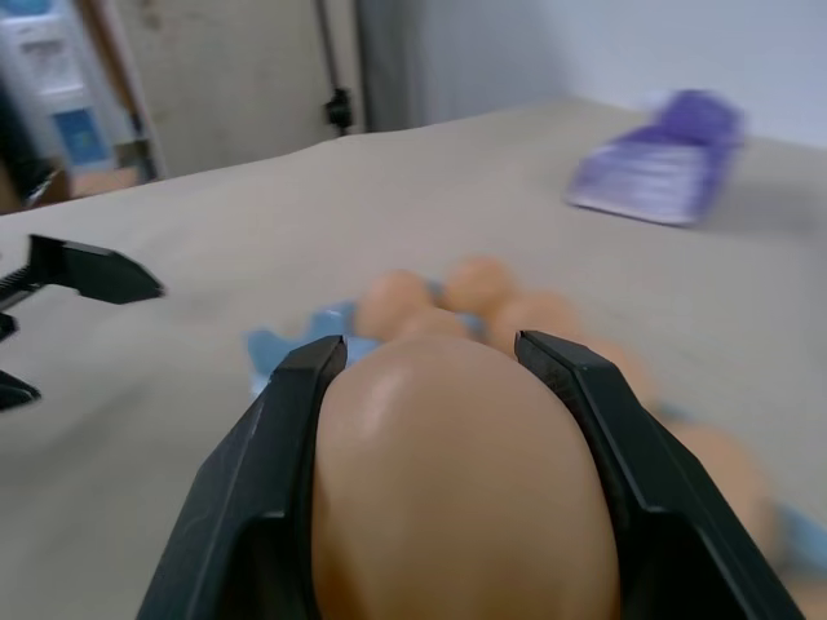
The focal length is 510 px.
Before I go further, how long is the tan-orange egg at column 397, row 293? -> roughly 4.5 cm
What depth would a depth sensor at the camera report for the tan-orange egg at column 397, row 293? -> roughly 25.5 cm
